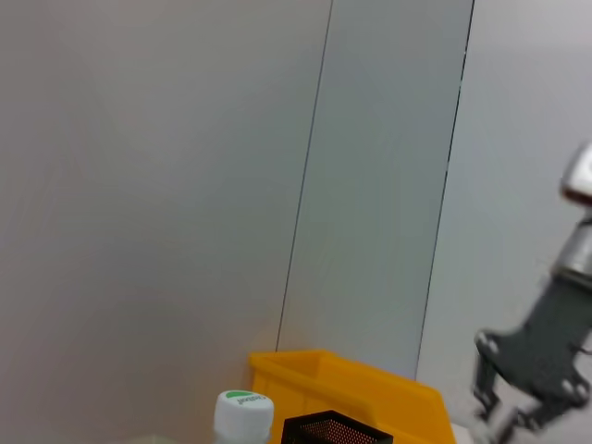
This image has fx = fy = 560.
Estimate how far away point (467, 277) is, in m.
1.01
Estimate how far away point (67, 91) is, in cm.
48.3
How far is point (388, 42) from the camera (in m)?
0.85
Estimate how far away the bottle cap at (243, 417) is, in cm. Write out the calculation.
Real size ≈ 3.2 cm
Opposite edges: (214, 417), (273, 417)
Size in the image = 273 - 214 = 59 px
Distance = focal length · real size / size in the image = 560 · 3.2 / 59 = 30.4 cm
